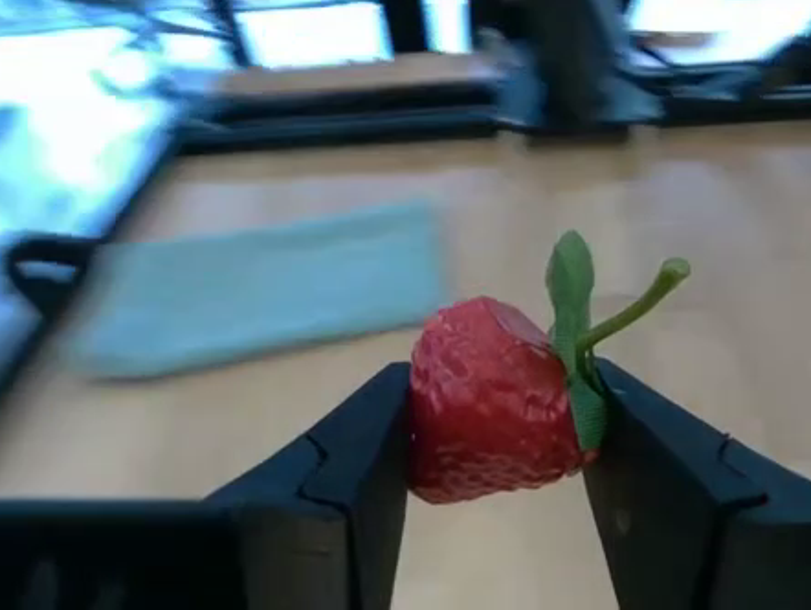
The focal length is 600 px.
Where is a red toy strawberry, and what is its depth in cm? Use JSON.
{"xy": [505, 383], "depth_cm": 8.5}
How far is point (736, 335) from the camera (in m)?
0.34
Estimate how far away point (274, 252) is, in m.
0.42
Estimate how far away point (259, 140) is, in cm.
53.8
